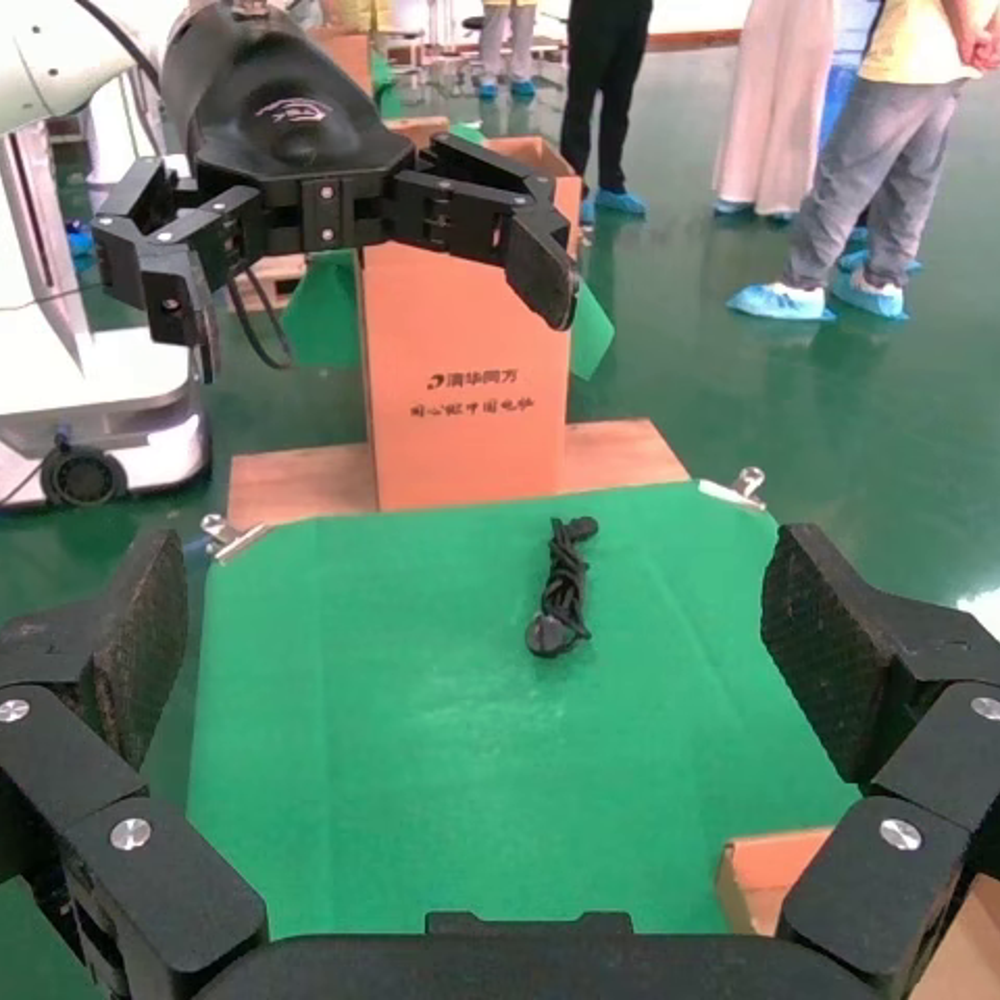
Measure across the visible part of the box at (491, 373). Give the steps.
Real size ≈ 30.2 cm
Opposite edges: (366, 378), (568, 370)
Apparent size = sqrt((568 - 366)^2 + (378 - 370)^2) = 202 px
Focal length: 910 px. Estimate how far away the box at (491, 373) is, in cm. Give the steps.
Distance = focal length * real size / apparent size = 910 * 30.2 / 202 = 136.0 cm
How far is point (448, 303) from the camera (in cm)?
126.6
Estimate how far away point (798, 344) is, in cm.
235.8
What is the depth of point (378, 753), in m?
0.746
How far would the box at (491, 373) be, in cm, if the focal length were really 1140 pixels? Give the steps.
Distance = focal length * real size / apparent size = 1140 * 30.2 / 202 = 170.4 cm
